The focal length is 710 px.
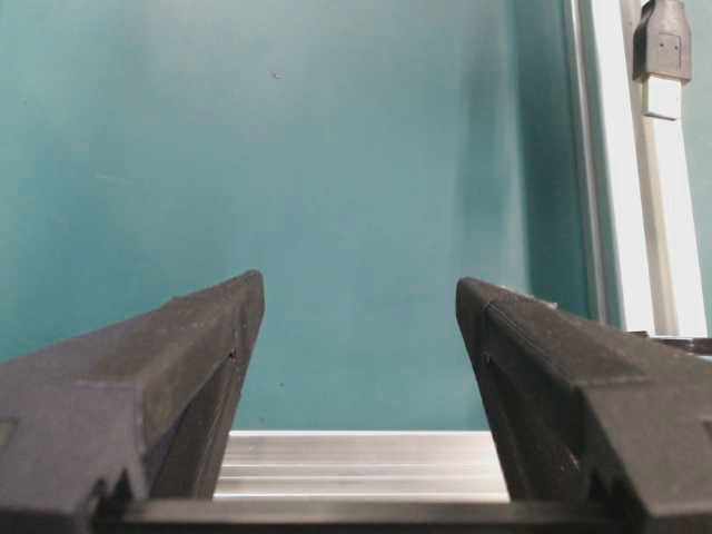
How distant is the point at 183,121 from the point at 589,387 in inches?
8.72

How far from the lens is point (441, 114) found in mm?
286

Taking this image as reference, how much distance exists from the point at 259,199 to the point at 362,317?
0.197 ft

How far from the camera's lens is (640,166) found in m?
0.247

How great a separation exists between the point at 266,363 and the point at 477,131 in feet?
0.407

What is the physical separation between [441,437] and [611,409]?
143 millimetres

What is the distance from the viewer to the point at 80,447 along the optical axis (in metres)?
0.090

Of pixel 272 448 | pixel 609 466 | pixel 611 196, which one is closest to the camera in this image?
pixel 609 466

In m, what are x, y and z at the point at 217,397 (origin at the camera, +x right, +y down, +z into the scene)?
(-0.024, 0.026, 0.134)

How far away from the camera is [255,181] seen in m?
0.274

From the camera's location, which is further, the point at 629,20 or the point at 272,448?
the point at 629,20

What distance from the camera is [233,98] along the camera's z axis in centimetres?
28.3

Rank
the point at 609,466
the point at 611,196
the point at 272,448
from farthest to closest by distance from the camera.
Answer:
the point at 611,196, the point at 272,448, the point at 609,466

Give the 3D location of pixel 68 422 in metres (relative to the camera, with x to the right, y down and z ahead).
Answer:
(-0.035, 0.021, 0.091)

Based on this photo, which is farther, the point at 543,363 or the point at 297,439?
the point at 297,439

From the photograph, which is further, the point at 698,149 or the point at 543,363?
the point at 698,149

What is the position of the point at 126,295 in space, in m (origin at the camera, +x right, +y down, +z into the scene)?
(-0.080, 0.012, 0.261)

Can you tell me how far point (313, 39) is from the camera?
0.955 feet

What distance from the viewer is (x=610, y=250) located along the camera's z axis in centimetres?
24.9

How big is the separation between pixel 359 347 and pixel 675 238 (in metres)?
0.116

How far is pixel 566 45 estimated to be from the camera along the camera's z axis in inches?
11.56

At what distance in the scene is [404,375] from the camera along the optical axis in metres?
0.259

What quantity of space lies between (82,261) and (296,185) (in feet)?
0.279
